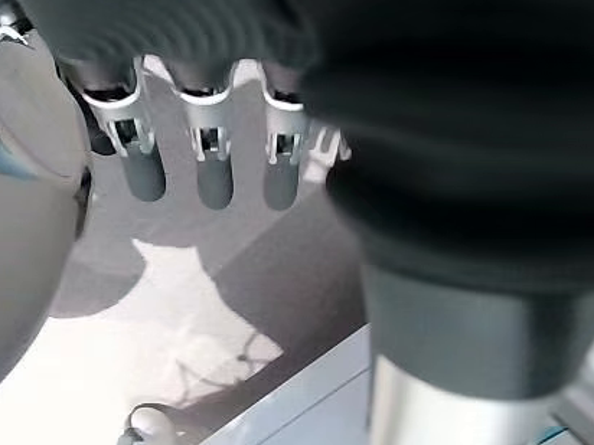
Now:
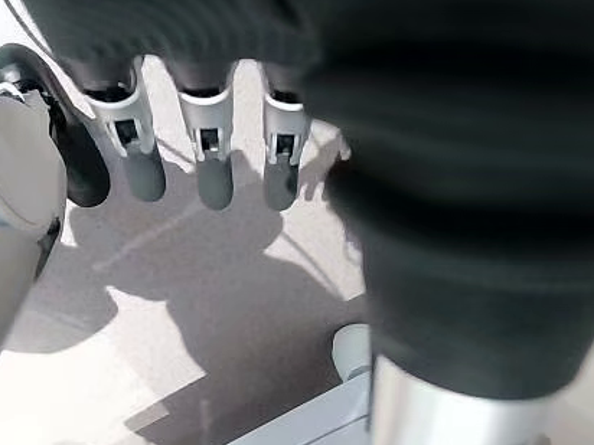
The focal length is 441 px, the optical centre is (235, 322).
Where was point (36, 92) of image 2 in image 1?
[35, 32]
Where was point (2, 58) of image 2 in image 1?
out of view
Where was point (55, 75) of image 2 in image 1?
hidden
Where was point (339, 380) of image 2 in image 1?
hidden
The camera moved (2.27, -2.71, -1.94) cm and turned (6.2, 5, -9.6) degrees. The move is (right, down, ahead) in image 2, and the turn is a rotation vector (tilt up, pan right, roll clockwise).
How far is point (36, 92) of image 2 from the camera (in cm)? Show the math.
Same point in image 1: (35, 32)
Lens distortion: too large to triangulate
Depth by eye ≈ 46.3 cm
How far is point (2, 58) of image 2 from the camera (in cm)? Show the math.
Same point in image 1: out of view, so can't triangulate
Depth by eye ≈ 47.6 cm
